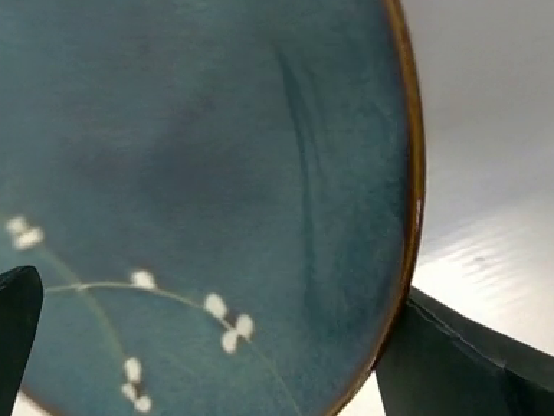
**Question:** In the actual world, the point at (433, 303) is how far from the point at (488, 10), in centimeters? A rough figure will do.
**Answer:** 8 cm

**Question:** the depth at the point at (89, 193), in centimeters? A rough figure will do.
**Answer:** 20 cm

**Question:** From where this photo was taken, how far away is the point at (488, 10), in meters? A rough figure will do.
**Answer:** 0.15 m

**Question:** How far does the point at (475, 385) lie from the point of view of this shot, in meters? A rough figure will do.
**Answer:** 0.09 m

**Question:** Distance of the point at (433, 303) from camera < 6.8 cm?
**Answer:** no

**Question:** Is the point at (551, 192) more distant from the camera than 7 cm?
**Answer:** yes

